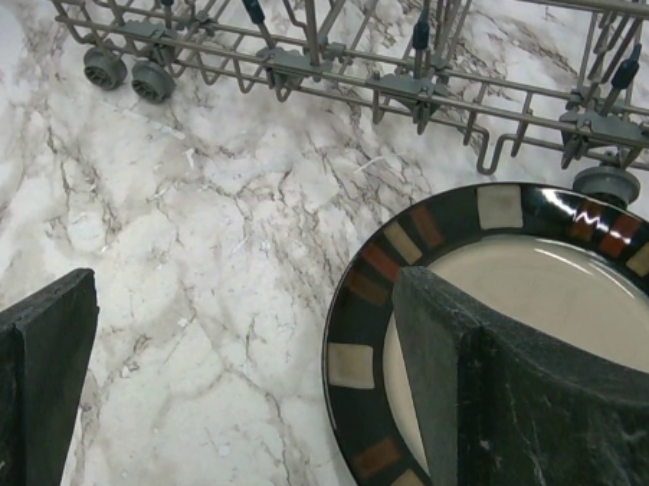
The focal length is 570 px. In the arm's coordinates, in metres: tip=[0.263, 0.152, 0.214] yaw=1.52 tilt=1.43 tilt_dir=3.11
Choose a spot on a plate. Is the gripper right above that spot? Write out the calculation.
Plate: pixel (559, 259)
Spot straight below the gripper: (296, 425)
Gap right in the image ≈ 0.159 m
Gap up in the image ≈ 0.083 m
Image right, in the arm's axes = (cos(yaw), sin(yaw)) = (cos(1.52), sin(1.52)) = (0.051, 0.999)
Image up, in the arm's axes = (-sin(yaw), cos(yaw)) = (-0.999, 0.051)
Move = gap right · image right + gap up · image up = 0.159 · (0.051, 0.999) + 0.083 · (-0.999, 0.051) = (-0.075, 0.163) m
Target = tip + move = (0.263, 0.152) + (-0.075, 0.163) = (0.188, 0.315) m
Distance to move = √((-0.075)² + 0.163²) = 0.179 m
Lined up (within 0.02 m)? 0.179 ≥ 0.02, so no
